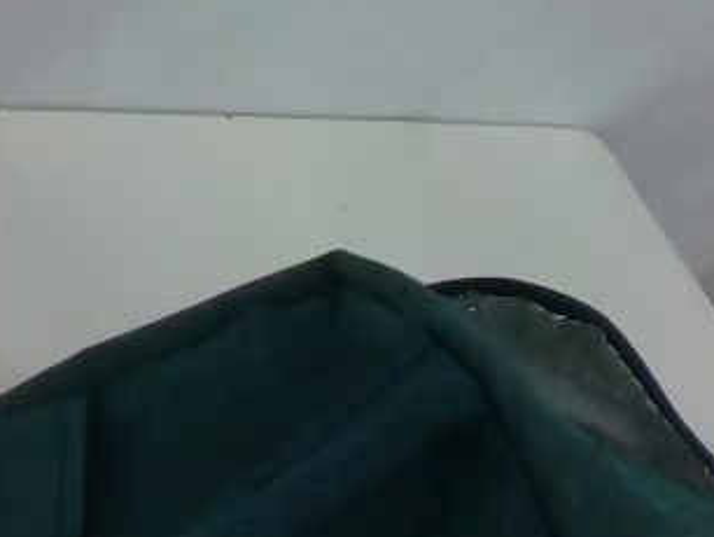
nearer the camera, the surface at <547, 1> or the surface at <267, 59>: the surface at <267, 59>
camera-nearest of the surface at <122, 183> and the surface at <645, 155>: the surface at <122, 183>
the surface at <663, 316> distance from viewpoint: 0.810 metres
